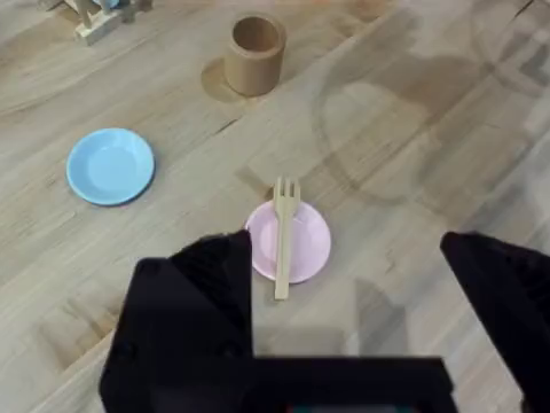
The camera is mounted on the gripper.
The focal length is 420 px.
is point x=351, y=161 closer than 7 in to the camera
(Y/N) N.
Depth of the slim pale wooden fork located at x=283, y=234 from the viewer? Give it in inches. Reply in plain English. The range from the camera to the slim pale wooden fork located at x=283, y=234 is 14.8 in.
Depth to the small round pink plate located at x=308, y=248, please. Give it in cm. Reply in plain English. From the lens, the small round pink plate located at x=308, y=248 is about 37.9 cm away.
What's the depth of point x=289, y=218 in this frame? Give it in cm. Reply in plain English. From the viewpoint of this photo, point x=289, y=218 is 38.0 cm away.
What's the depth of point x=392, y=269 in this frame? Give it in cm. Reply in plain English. Along the camera's viewing axis, point x=392, y=269 is 38.8 cm out.
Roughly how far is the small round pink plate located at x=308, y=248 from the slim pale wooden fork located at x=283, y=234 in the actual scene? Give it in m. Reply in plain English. The 3D distance between the small round pink plate located at x=308, y=248 and the slim pale wooden fork located at x=283, y=234 comes to 0.026 m.
